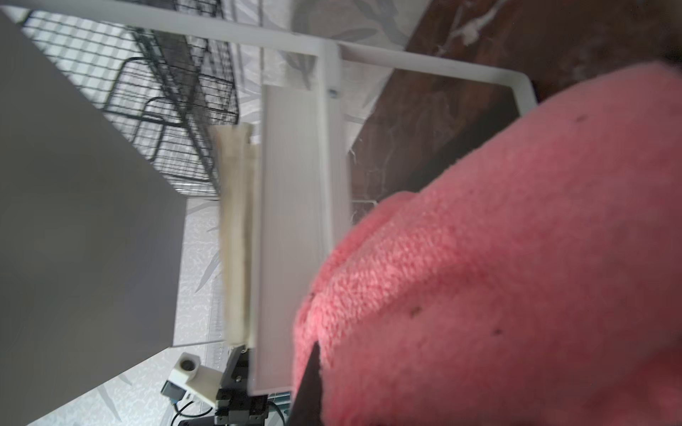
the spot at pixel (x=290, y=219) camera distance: 131 mm
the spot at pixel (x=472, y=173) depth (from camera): 79 mm
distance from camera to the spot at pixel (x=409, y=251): 78 mm
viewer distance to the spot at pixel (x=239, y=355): 341 mm
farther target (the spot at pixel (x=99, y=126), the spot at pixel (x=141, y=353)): the spot at pixel (x=141, y=353)
